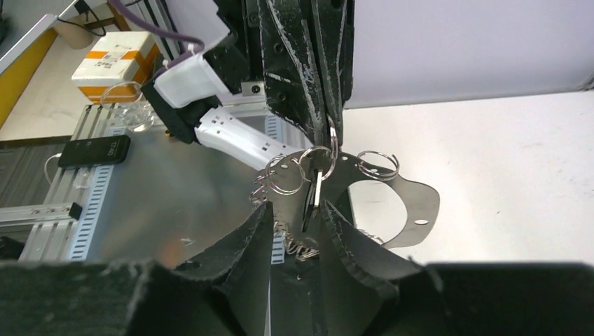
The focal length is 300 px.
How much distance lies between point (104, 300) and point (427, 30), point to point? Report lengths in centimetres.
I get 72.4 centimetres.
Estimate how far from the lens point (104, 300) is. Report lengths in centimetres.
3.1 centimetres.
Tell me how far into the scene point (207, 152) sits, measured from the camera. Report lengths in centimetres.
66.9 centimetres, roughly.
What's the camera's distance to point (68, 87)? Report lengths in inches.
Estimated at 75.9 inches.
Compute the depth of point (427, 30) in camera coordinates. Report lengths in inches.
Somewhere near 24.4 inches.
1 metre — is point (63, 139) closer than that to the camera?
Nope
